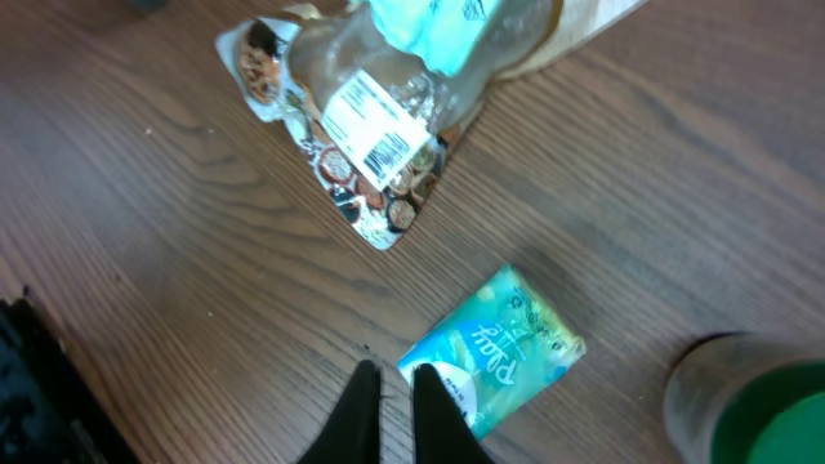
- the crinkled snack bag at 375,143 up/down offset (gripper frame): up: 2.4cm
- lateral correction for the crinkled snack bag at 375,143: left
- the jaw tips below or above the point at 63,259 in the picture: below
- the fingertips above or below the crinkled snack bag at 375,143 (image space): below
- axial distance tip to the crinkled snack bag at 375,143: 13.7cm
